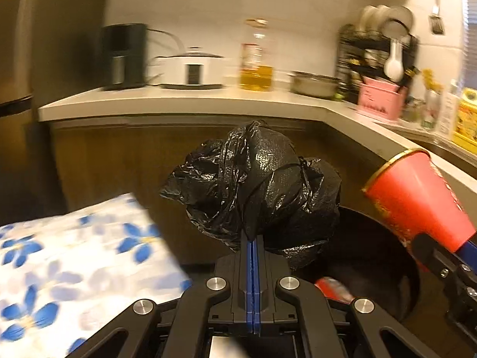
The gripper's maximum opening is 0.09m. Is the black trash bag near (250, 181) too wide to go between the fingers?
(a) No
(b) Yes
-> a
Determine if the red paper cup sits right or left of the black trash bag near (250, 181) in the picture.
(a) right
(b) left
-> a
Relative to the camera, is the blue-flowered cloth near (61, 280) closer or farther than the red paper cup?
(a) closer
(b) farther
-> b
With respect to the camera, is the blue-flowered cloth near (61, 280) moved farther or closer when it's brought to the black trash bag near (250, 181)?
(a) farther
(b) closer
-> b
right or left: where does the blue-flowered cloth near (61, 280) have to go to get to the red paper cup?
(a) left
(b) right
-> b
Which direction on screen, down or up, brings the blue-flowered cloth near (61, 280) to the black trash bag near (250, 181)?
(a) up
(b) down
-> a
